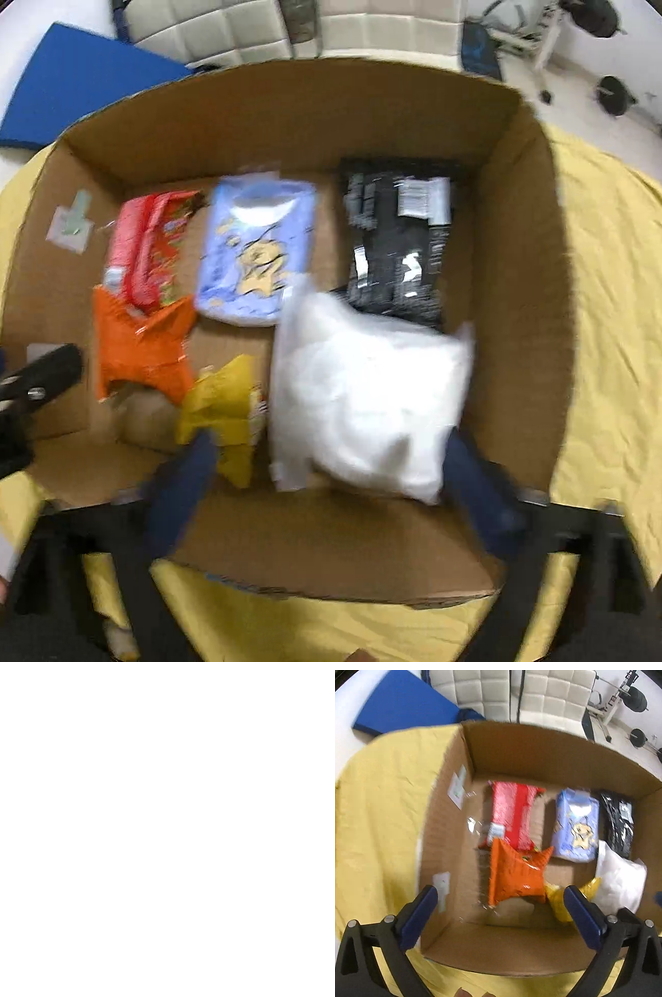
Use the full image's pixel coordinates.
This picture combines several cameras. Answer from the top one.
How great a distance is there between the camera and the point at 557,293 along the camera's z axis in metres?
0.11

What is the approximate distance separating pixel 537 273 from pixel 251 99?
188mm

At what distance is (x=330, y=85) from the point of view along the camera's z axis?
13.7cm

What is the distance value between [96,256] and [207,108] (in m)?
0.17

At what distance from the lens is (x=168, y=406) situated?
0.706 feet

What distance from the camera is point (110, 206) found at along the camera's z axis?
0.743 ft

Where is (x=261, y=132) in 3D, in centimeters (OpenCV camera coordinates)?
(-4.7, -13.7, 18.1)

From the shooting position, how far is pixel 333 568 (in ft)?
0.38

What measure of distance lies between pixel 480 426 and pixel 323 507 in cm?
11.2

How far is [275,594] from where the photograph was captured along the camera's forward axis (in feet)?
0.32

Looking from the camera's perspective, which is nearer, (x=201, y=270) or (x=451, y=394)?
(x=451, y=394)

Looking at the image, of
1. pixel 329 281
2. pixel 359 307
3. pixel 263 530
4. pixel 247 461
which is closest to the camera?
pixel 263 530

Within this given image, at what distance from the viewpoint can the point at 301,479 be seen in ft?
0.55

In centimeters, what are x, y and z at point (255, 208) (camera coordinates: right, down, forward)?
(-5.0, -8.2, 19.4)

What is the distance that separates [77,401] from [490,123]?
380 mm

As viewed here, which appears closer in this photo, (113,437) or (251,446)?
(251,446)

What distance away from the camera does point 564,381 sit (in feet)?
0.33
